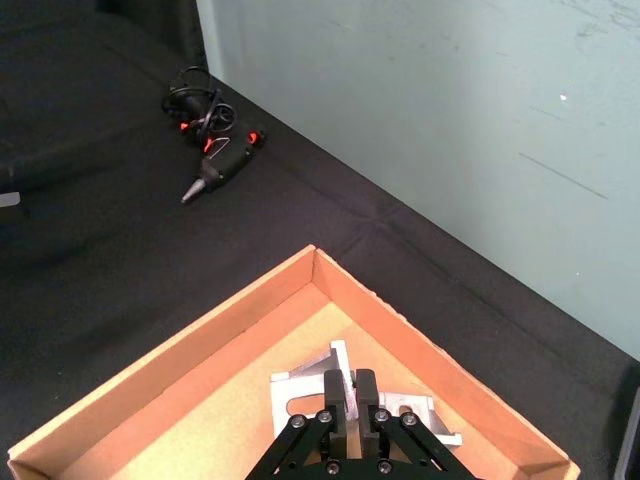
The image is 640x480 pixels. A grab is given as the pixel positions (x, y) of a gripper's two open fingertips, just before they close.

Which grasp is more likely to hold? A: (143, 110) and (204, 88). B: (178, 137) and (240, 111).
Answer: B

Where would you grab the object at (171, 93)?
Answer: [[168, 135], [243, 107]]

